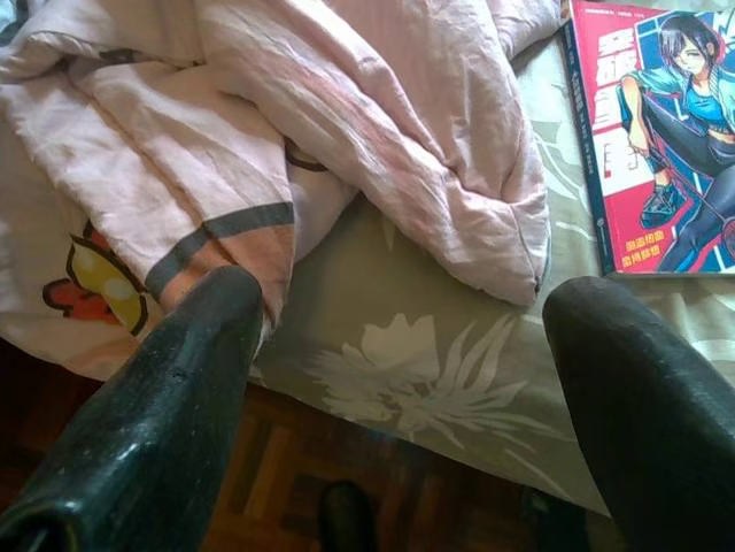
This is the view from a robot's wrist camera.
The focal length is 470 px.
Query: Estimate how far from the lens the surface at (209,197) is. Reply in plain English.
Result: Seen from the camera, the surface at (209,197) lies at a depth of 22.7 centimeters.
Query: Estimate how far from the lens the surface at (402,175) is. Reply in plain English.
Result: Seen from the camera, the surface at (402,175) lies at a depth of 24.2 centimeters.
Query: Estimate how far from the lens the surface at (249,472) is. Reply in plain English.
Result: Seen from the camera, the surface at (249,472) lies at a depth of 63.4 centimeters.
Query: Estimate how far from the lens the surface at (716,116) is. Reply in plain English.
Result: Seen from the camera, the surface at (716,116) lies at a depth of 32.5 centimeters.
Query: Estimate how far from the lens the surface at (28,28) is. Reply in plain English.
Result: Seen from the camera, the surface at (28,28) lies at a depth of 25.6 centimeters.
